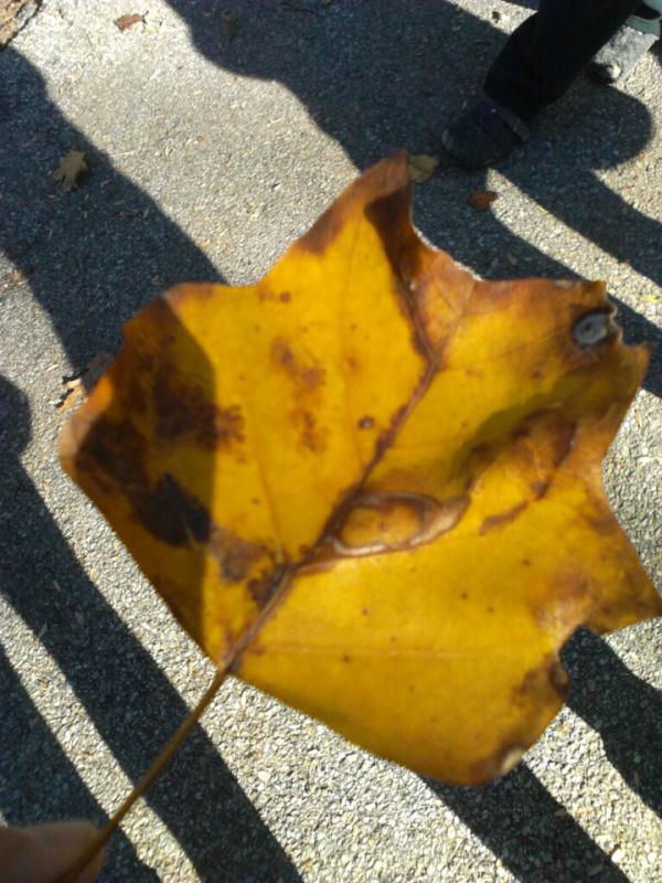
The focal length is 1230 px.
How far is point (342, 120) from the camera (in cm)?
335.9
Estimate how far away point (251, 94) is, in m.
3.451
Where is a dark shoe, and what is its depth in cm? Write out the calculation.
Location: (483, 135)
Edge pixels: (445, 148), (522, 121)
Size in the image = √((522 − 445)² + (148 − 121)²) = 82 px
Real size ≈ 21.0 cm
Depth = focal length × real size / size in the image = 1230 × 21.0 / 82 = 315.0 cm
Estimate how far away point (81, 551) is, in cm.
275.9
